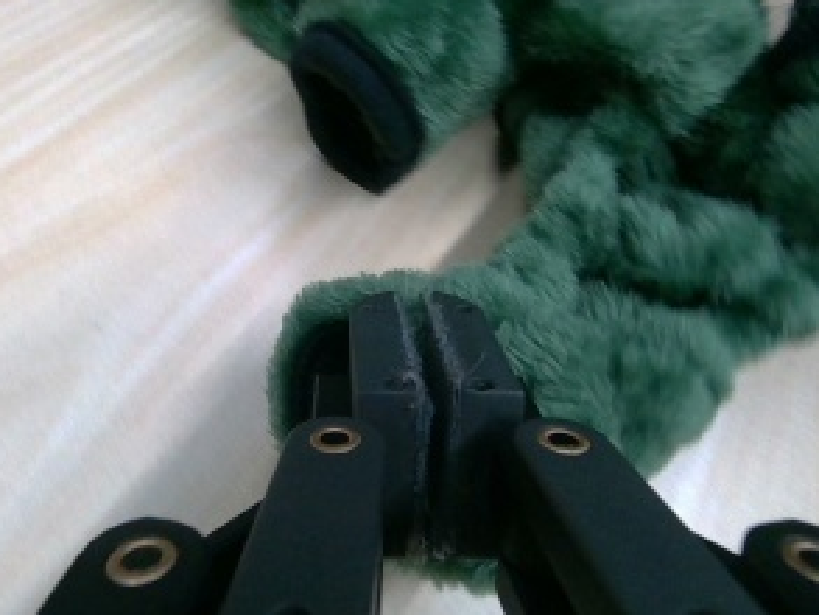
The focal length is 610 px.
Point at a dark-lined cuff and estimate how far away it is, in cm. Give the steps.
Location: (359, 102)
Opposite edges: (305, 31), (401, 175)
Size in pixels = √((401 − 305)² + (175 − 31)²) = 173 px
Real size ≈ 4.1 cm
Distance from the camera = focal length × real size / size in pixels = 610 × 4.1 / 173 = 14.5 cm
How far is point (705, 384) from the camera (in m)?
0.107
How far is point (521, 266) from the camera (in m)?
0.119
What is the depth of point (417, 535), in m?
0.079
